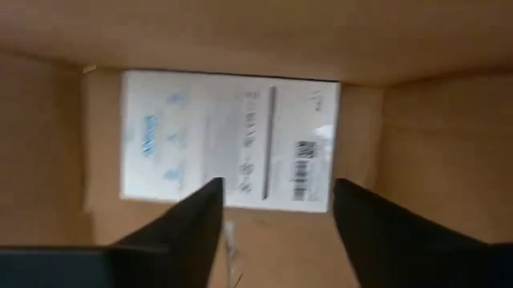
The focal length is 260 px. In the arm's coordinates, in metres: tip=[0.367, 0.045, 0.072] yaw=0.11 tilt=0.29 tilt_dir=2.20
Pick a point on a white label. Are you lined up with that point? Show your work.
White label: pixel (228, 144)
Where the gripper would land: (286, 160)
Gap right in the picture ≈ -0.040 m
Gap up in the picture ≈ 0.010 m
Picture right, in the arm's axes = (cos(yaw), sin(yaw)) = (cos(0.11), sin(0.11)) = (0.994, 0.110)
Picture up, in the arm's axes = (-sin(yaw), cos(yaw)) = (-0.110, 0.994)
Move = gap right · picture right + gap up · picture up = -0.040 · (0.994, 0.110) + 0.010 · (-0.110, 0.994) = (-0.041, 0.006) m
Target = tip + move = (0.367, 0.045) + (-0.041, 0.006) = (0.326, 0.051) m
Length of the move = √((-0.041)² + 0.006²) = 0.041 m
Lined up (within 0.02 m)? 0.041 ≥ 0.02, so no
